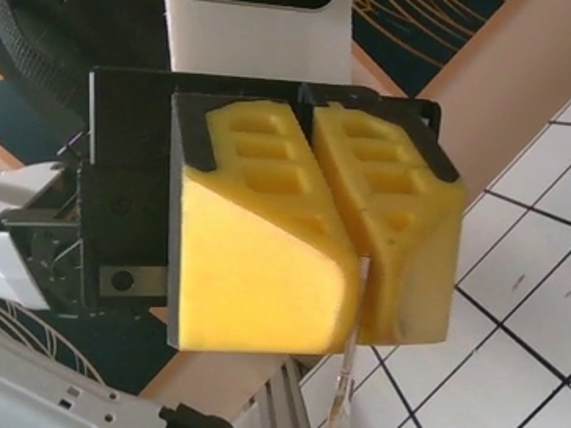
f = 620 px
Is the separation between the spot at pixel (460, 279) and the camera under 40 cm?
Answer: no
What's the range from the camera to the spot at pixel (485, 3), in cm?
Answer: around 70.6 cm
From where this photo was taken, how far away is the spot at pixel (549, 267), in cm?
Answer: around 47.6 cm
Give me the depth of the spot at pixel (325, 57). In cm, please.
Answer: around 16.3 cm
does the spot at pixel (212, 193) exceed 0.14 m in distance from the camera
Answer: no
